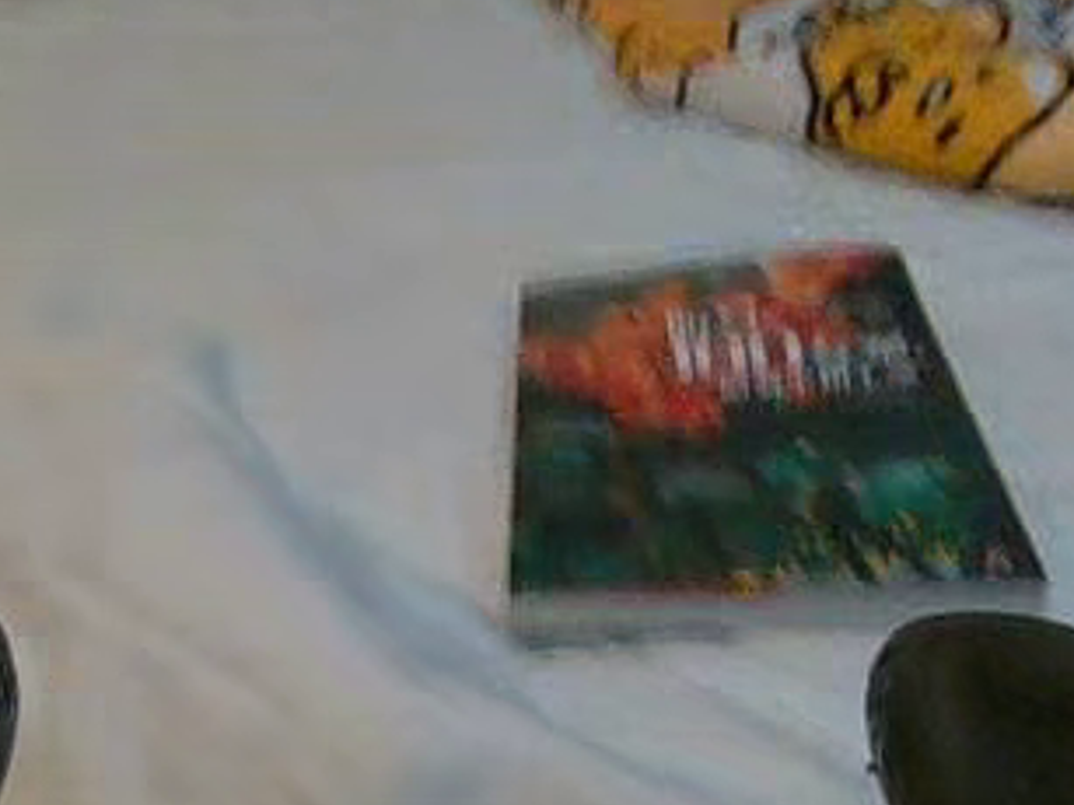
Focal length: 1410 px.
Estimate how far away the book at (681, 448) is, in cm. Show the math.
True size ≈ 14.1 cm
Opposite edges: (511, 466), (974, 418)
Size in pixels = √((974 - 511)² + (466 - 418)²) = 465 px
Depth = focal length × true size / size in pixels = 1410 × 14.1 / 465 = 42.8 cm
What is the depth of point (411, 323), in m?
0.546
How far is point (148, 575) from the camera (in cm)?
41.0
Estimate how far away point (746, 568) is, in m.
0.380
